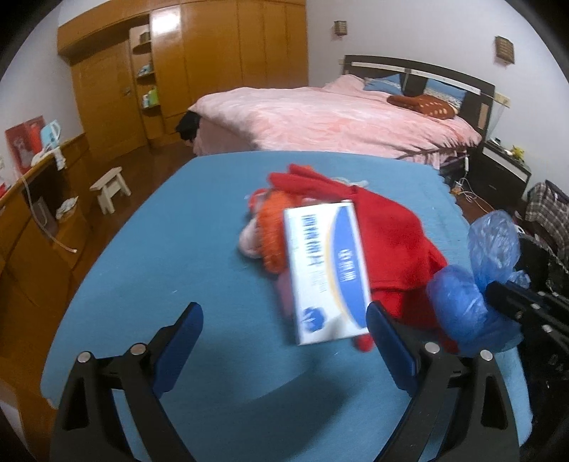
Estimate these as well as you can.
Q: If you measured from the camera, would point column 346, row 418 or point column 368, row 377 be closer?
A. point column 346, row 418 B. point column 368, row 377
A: A. point column 346, row 418
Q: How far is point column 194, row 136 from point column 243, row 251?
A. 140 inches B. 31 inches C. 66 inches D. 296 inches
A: C. 66 inches
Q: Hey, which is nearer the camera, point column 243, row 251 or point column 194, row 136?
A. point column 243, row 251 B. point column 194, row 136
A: A. point column 243, row 251
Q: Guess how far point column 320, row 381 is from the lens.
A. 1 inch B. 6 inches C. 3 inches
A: B. 6 inches
